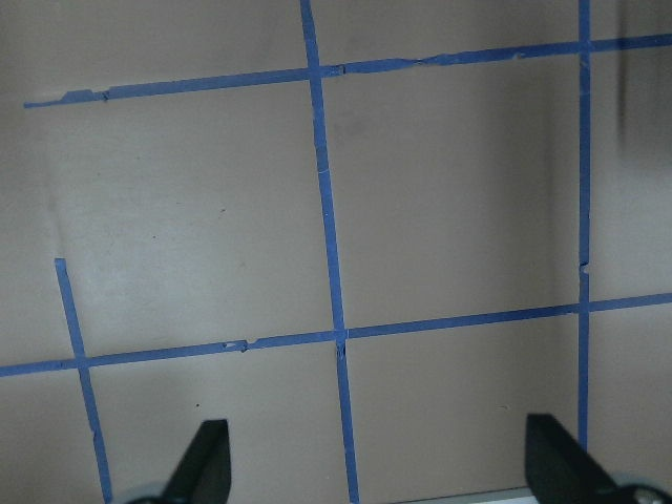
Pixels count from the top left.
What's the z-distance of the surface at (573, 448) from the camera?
Roughly 12.2 centimetres.
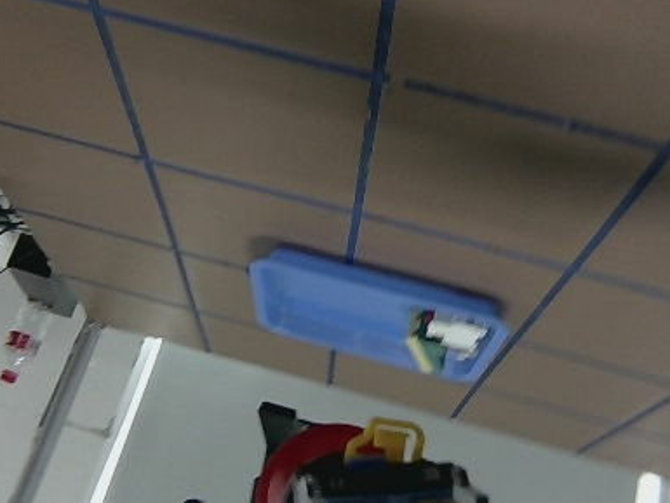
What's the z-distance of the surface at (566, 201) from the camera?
Roughly 74.6 centimetres.
